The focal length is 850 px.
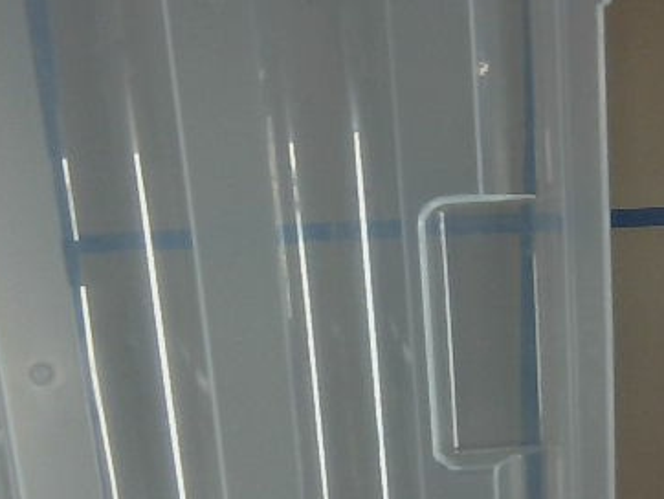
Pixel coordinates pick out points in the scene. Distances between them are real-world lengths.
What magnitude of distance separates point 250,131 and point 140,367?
13.6 cm

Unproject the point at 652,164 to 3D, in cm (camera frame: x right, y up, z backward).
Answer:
(16.6, 4.4, -43.4)

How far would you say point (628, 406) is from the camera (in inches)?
18.17

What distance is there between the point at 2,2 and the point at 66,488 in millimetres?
248

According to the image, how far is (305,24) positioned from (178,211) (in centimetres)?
11.2

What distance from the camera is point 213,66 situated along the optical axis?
0.420 m

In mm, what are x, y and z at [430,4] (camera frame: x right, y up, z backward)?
(48, 120, -416)

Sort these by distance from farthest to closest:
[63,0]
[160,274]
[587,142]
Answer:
[160,274], [63,0], [587,142]

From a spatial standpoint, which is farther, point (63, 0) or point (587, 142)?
point (63, 0)

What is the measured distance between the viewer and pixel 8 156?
1.398 feet

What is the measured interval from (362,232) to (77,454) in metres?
0.190

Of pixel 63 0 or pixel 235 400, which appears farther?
pixel 235 400

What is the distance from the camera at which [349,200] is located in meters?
0.435

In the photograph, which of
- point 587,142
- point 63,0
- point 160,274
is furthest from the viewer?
point 160,274

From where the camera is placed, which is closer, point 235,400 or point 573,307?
point 573,307

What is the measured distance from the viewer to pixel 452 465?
18.35 inches

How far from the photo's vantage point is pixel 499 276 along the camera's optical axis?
444 mm

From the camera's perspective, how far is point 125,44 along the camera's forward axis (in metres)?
0.417

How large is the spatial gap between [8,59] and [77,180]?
0.064 metres

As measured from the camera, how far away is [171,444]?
0.460 meters

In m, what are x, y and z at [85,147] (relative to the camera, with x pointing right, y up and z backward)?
(-0.120, 0.050, -0.426)

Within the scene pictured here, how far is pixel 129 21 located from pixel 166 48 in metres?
0.021

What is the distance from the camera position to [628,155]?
433 millimetres
